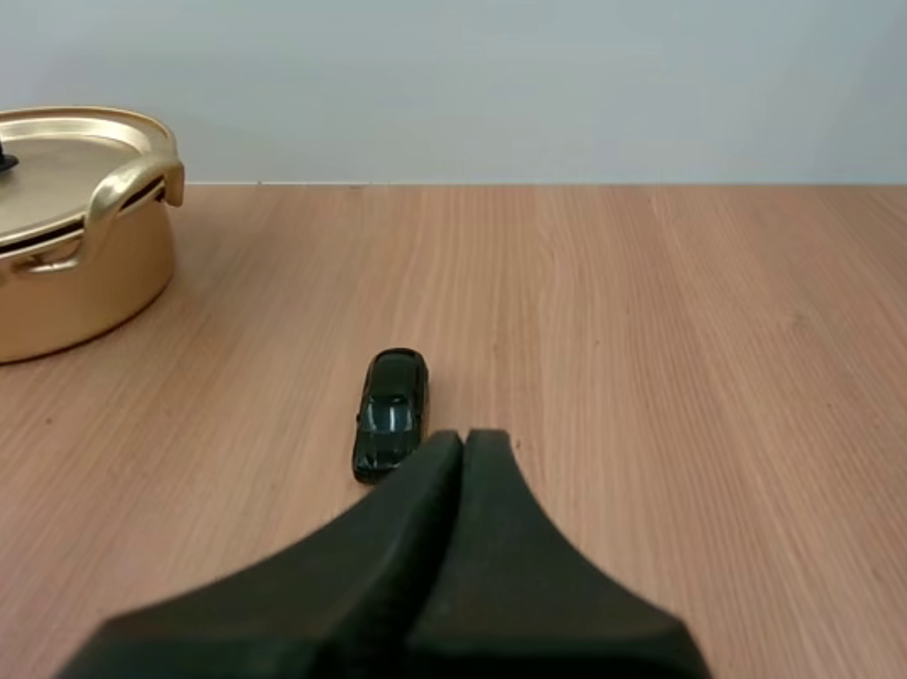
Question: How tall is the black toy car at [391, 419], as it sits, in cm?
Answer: approx. 2.1 cm

